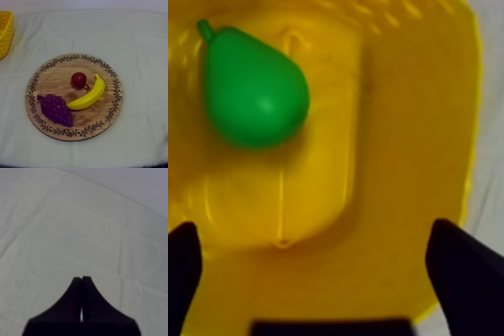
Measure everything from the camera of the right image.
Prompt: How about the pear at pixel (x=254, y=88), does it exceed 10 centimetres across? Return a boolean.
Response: False

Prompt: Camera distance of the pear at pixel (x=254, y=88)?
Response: Approximately 7.4 inches

